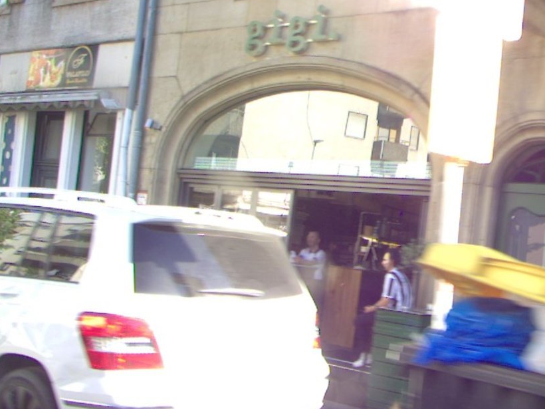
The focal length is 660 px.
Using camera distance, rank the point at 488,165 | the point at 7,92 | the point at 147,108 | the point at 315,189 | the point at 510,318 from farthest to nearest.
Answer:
1. the point at 7,92
2. the point at 147,108
3. the point at 315,189
4. the point at 488,165
5. the point at 510,318

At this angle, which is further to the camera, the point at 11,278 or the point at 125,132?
the point at 125,132

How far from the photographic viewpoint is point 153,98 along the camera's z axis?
10.5 metres

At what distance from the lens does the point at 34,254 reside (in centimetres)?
402

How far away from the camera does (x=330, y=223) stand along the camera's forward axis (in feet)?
46.0

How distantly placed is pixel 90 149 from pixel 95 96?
1.34 metres

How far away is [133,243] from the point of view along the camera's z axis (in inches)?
148

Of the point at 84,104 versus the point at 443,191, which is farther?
the point at 84,104

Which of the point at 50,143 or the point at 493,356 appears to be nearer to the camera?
the point at 493,356

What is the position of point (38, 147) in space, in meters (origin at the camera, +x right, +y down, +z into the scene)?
(-4.03, -0.90, 12.78)

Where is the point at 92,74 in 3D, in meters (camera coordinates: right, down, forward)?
(-2.70, -1.88, 11.16)

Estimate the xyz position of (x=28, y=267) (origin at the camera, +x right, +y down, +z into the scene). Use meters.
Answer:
(-1.40, 0.37, 4.14)

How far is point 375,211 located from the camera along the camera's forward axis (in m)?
10.4

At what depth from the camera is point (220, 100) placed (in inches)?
385

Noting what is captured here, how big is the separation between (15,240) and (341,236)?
1055 cm

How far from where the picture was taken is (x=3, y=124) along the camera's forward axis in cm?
1305

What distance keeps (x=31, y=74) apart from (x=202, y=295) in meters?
9.31

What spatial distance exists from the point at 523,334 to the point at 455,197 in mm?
5075

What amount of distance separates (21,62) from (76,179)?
7.76ft

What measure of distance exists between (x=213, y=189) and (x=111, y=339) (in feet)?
21.2

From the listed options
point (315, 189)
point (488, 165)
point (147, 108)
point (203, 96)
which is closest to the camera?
point (488, 165)

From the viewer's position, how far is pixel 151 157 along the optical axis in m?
10.4

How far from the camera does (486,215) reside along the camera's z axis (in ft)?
22.5
